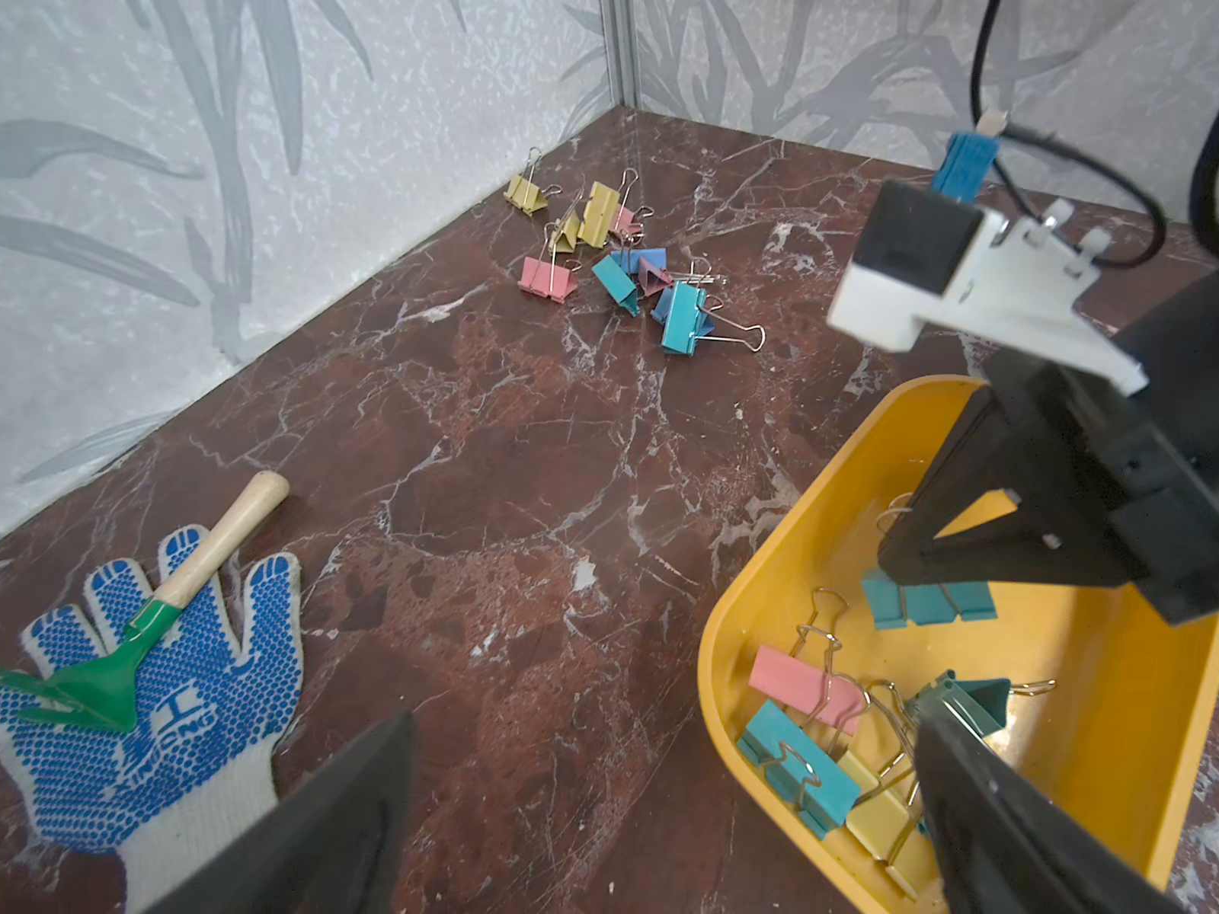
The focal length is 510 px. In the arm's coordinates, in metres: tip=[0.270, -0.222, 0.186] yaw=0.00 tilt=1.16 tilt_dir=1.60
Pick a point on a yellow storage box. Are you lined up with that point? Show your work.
Yellow storage box: pixel (1102, 740)
Where the gripper would land, going straight down: (689, 840)
Gap right in the picture ≈ 0.186 m
Gap up in the picture ≈ 0.030 m
Picture right, in the arm's axes = (cos(yaw), sin(yaw)) = (cos(0.00), sin(0.00)) = (1.000, 0.000)
Picture up, in the arm's axes = (-sin(yaw), cos(yaw)) = (0.000, 1.000)
Move = gap right · picture right + gap up · picture up = 0.186 · (1.000, 0.000) + 0.030 · (0.000, 1.000) = (0.186, 0.030) m
New position = tip + move = (0.270, -0.222) + (0.186, 0.030) = (0.456, -0.192) m
Distance to move = √(0.186² + 0.030²) = 0.188 m
Lined up (within 0.02 m)? 0.188 ≥ 0.02, so no
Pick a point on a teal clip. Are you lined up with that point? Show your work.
Teal clip: pixel (808, 778)
Where the gripper would land, going straight down: (689, 840)
Gap right in the picture ≈ 0.053 m
Gap up in the picture ≈ 0.017 m
Picture right, in the arm's axes = (cos(yaw), sin(yaw)) = (cos(0.00), sin(0.00)) = (1.000, 0.000)
Picture up, in the arm's axes = (-sin(yaw), cos(yaw)) = (0.000, 1.000)
Move = gap right · picture right + gap up · picture up = 0.053 · (1.000, 0.000) + 0.017 · (0.000, 1.000) = (0.053, 0.017) m
New position = tip + move = (0.270, -0.222) + (0.053, 0.017) = (0.323, -0.205) m
Distance to move = √(0.053² + 0.017²) = 0.056 m
Lined up (within 0.02 m)? 0.056 ≥ 0.02, so no
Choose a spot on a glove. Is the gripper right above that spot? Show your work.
Glove: pixel (158, 791)
Where the gripper would land, going straight down: (689, 840)
Gap right in the picture ≈ -0.258 m
Gap up in the picture ≈ 0.020 m
Picture right, in the arm's axes = (cos(yaw), sin(yaw)) = (cos(0.00), sin(0.00)) = (1.000, 0.000)
Picture up, in the arm's axes = (-sin(yaw), cos(yaw)) = (0.000, 1.000)
Move = gap right · picture right + gap up · picture up = -0.258 · (1.000, 0.000) + 0.020 · (0.000, 1.000) = (-0.258, 0.020) m
New position = tip + move = (0.270, -0.222) + (-0.258, 0.020) = (0.012, -0.202) m
Distance to move = √((-0.258)² + 0.020²) = 0.259 m
Lined up (within 0.02 m)? 0.259 ≥ 0.02, so no
